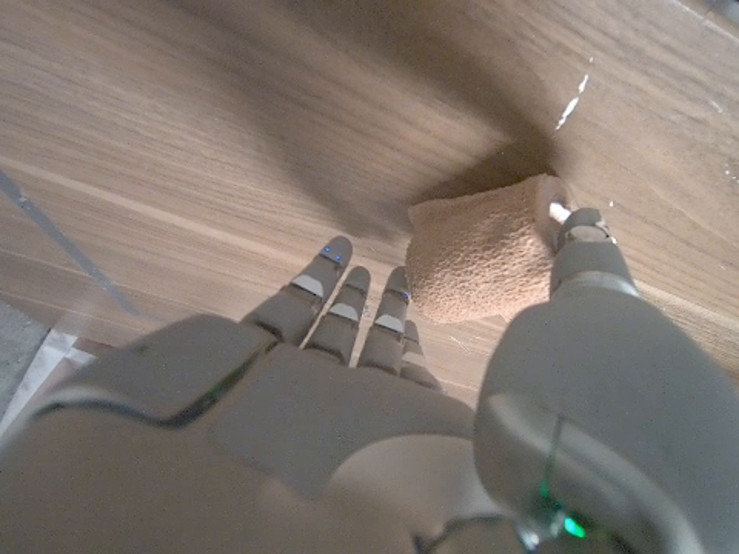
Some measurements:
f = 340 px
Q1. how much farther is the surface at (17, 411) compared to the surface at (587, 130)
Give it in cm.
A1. 52.7 cm

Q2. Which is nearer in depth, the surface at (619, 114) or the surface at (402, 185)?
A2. the surface at (619, 114)

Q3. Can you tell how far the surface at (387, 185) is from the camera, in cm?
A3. 18.0 cm

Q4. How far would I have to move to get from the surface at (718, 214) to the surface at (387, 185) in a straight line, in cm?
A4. 15.6 cm

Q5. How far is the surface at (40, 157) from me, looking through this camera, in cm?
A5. 24.6 cm

